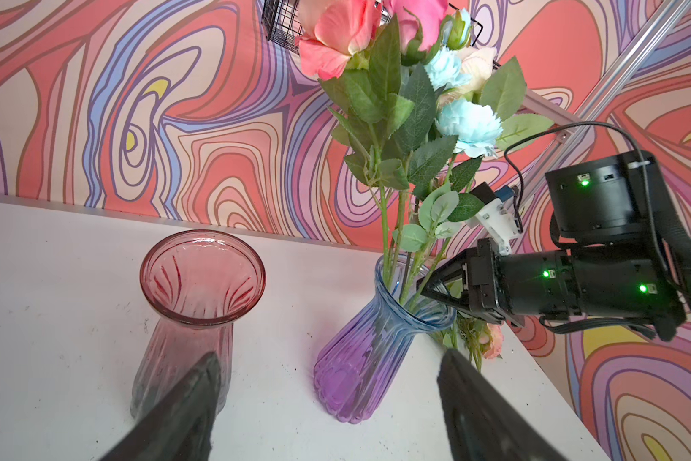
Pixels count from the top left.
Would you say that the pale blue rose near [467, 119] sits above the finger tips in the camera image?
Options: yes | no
yes
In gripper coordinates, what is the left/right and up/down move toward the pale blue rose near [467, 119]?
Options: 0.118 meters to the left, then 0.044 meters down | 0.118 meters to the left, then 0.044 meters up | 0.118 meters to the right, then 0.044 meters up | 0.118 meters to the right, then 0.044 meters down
0.118 meters to the right, then 0.044 meters up
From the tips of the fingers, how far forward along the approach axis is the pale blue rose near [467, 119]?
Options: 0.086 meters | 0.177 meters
0.177 meters
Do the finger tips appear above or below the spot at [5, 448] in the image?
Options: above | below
above
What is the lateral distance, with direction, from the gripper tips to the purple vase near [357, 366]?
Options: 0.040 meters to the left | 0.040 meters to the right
0.040 meters to the right
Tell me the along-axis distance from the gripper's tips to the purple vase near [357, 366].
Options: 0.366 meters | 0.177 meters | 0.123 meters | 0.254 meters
0.177 meters
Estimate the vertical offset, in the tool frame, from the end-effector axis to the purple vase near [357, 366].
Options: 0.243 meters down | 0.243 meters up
0.243 meters down
